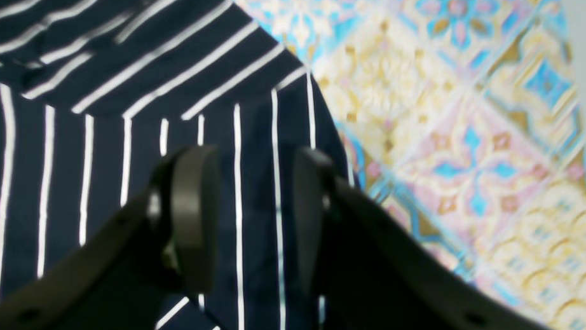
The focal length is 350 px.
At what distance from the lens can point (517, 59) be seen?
0.29 meters

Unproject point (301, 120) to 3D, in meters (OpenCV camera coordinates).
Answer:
(0.005, -0.031, 0.254)

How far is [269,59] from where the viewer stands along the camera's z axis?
0.26 meters

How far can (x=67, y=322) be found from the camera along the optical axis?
51 mm

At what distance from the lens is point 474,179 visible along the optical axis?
0.866 feet

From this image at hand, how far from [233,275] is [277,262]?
1.19 inches

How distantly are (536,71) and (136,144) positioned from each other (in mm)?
302

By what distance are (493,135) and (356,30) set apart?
0.13 meters

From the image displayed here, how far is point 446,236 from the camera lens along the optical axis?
251 mm

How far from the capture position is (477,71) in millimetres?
284

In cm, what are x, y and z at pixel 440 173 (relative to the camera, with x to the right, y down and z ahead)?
(10.3, 0.7, 26.1)

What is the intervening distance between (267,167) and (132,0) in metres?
0.16

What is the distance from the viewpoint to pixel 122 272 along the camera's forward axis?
0.224 ft

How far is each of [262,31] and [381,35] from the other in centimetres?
8.9

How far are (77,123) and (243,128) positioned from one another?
0.12 metres

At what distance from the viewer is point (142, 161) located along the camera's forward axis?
0.23 metres

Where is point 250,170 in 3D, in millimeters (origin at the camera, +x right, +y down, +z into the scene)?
(-30, 4, 240)

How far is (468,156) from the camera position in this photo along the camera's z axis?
267 mm
